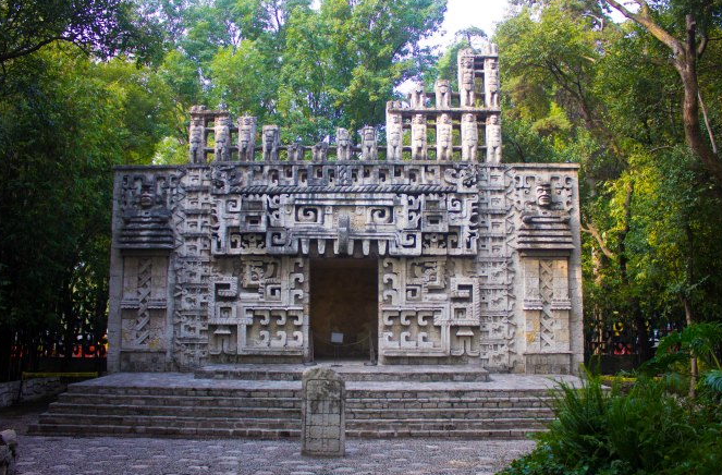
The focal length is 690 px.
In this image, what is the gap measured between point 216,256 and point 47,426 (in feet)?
15.2

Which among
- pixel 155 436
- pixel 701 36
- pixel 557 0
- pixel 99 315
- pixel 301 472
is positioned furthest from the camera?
pixel 557 0

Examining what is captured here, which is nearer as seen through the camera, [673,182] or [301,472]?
[301,472]

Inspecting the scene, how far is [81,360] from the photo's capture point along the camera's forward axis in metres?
15.8

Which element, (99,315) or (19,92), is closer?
(19,92)

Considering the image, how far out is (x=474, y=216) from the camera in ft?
45.4

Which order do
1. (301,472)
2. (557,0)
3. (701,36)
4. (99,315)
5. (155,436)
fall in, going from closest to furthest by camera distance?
(301,472)
(155,436)
(701,36)
(99,315)
(557,0)

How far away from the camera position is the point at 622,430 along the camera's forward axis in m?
5.35

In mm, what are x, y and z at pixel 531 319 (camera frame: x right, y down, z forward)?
(3377, 1624, 13617)

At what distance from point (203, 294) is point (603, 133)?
1237 centimetres

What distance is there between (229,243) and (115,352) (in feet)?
10.1

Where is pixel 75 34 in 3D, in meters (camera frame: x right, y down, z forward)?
(-5.07, -3.61, 12.23)

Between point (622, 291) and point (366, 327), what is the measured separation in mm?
6010

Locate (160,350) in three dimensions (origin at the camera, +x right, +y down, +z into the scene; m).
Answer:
(-3.96, 2.23, 13.62)

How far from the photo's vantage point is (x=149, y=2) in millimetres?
26917

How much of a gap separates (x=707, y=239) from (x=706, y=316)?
159cm

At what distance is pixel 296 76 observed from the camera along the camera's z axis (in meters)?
23.2

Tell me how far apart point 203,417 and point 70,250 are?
5.94 meters

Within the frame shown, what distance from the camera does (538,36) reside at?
17.7 m

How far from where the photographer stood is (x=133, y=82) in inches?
863

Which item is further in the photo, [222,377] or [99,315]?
[99,315]

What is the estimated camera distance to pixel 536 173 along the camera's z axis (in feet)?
46.5

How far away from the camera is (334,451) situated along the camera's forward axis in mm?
8305
